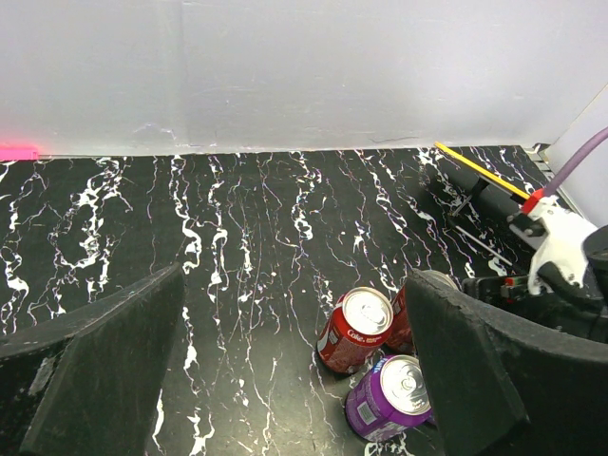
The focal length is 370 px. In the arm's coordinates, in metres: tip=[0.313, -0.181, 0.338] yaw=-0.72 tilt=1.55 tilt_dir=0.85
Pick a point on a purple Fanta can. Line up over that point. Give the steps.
Purple Fanta can: at (389, 403)
Where the gripper would land: (246, 435)
Gap right in the image: about 0.120 m
Gap up in the image: about 0.009 m
Image right, in the arm's axes = (cos(yaw), sin(yaw)) = (cos(-0.72), sin(-0.72)) = (0.752, -0.659)
Image up, in the arm's axes = (-sin(yaw), cos(yaw)) = (0.659, 0.752)
Move = gap right * image right + gap up * image up = 0.120 * (0.752, -0.659) + 0.009 * (0.659, 0.752) = (0.096, -0.072) m
Target = tip + move = (0.313, -0.181) + (0.096, -0.072) = (0.409, -0.253) m
Length of the move = sqrt(0.096^2 + (-0.072)^2) = 0.120 m
Lined up before the move (within 0.02 m)? 0.120 >= 0.02, so no
